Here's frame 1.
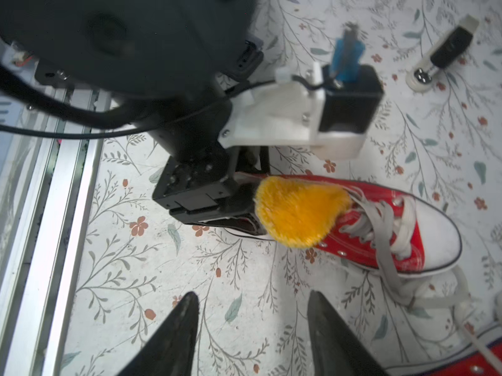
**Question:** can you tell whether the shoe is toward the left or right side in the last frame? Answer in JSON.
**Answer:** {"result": "right"}

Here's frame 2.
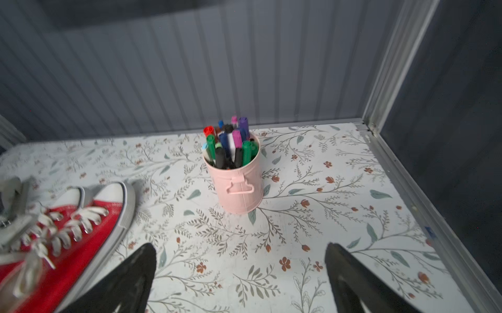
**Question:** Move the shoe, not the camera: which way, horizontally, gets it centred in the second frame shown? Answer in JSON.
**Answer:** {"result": "right"}

